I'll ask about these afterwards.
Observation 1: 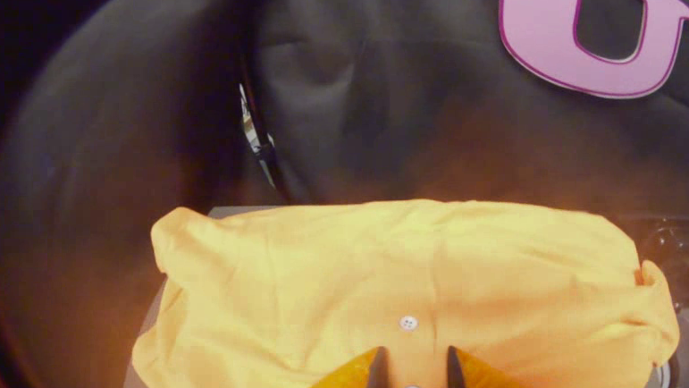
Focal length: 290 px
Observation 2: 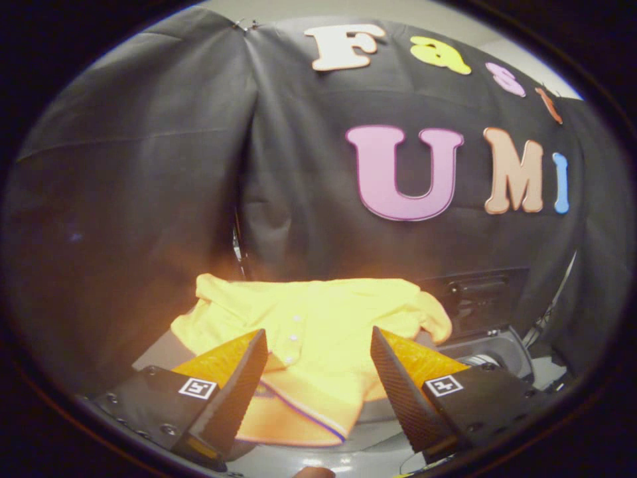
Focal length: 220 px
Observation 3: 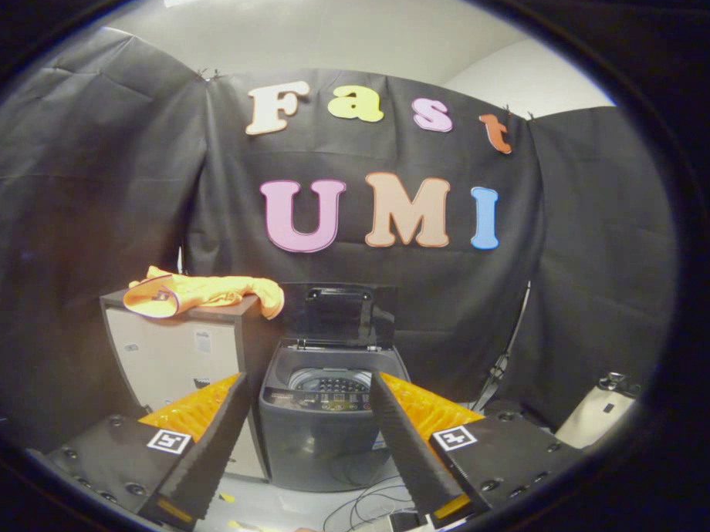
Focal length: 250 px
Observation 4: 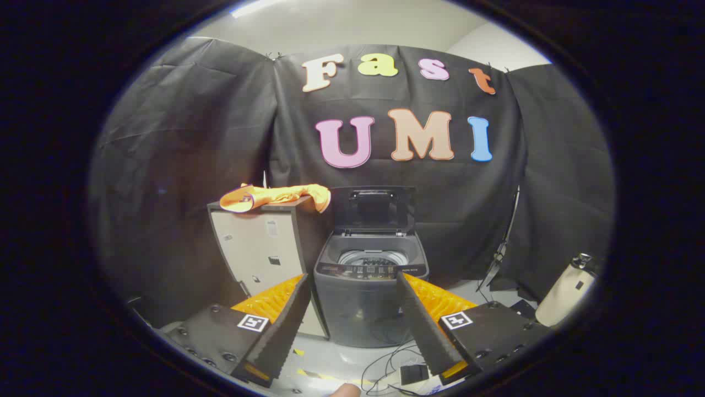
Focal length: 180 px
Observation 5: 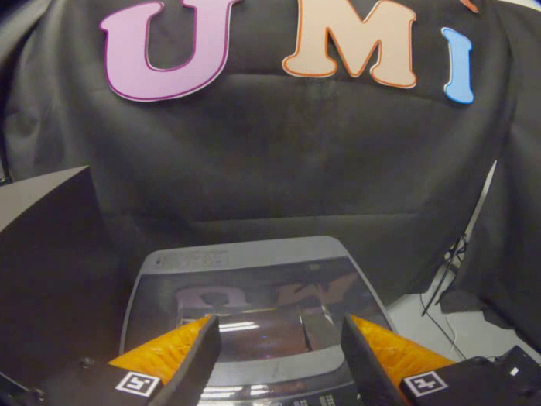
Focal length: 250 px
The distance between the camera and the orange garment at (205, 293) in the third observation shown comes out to 42.9 centimeters.
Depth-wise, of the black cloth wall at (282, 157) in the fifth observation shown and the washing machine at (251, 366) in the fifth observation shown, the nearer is the washing machine.
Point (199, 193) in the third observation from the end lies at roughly 77.2 centimeters from the camera.
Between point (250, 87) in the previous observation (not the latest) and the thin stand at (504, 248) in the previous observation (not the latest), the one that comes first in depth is point (250, 87) in the previous observation (not the latest).
